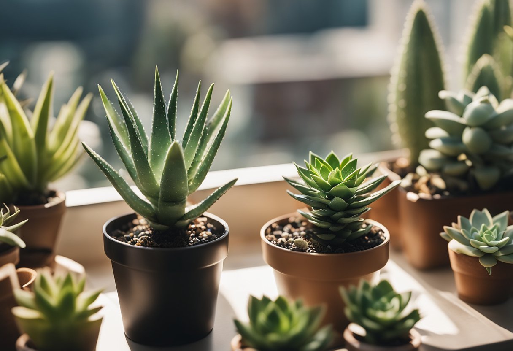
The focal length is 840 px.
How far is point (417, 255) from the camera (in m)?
0.732
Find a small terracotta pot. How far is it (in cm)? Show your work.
Location: (322, 272)
Edge pixels: (264, 260), (378, 276)
Apparent size = sqrt((378 - 264)^2 + (276 - 260)^2) = 115 px
Actual size: about 8.3 cm
Distance = focal length * actual size / apparent size = 840 * 8.3 / 115 = 60.6 cm
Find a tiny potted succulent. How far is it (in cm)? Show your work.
Location: (163, 220)
Edge pixels: (157, 71), (168, 345)
Apparent size = sqrt((168 - 157)^2 + (345 - 71)^2) = 274 px
Actual size: about 19.5 cm
Distance = focal length * actual size / apparent size = 840 * 19.5 / 274 = 59.8 cm
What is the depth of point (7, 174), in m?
0.675
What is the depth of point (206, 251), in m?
0.586
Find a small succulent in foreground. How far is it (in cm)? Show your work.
Location: (164, 155)
Edge pixels: (161, 229), (177, 73)
Apparent size = sqrt((177 - 161)^2 + (229 - 73)^2) = 157 px
Actual size: about 11.2 cm
Distance = focal length * actual size / apparent size = 840 * 11.2 / 157 = 59.9 cm
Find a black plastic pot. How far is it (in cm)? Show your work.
Location: (166, 286)
Edge pixels: (103, 237), (213, 322)
Apparent size = sqrt((213 - 103)^2 + (322 - 237)^2) = 139 px
Actual size: about 9.8 cm
Distance = focal length * actual size / apparent size = 840 * 9.8 / 139 = 59.2 cm
